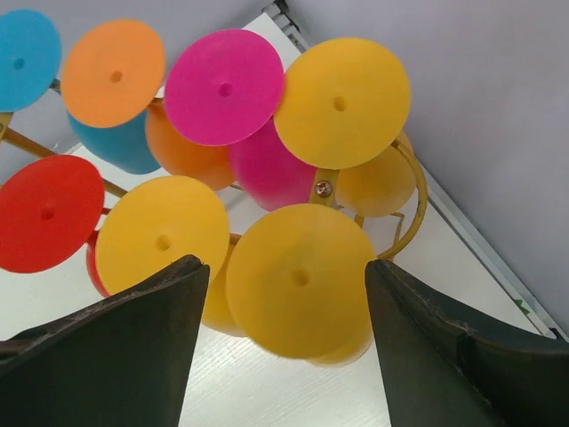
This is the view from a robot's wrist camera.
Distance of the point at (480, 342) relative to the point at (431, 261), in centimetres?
I get 47.3 centimetres.
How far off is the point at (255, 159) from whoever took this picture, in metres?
Around 0.289 metres.
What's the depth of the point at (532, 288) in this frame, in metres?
It's 0.474 metres away.
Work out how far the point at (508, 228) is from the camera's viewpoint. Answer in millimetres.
The point at (508, 228) sits about 455 millimetres away.
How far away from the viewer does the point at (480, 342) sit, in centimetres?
Approximately 6.0 centimetres.
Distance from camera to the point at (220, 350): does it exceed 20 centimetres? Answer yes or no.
yes
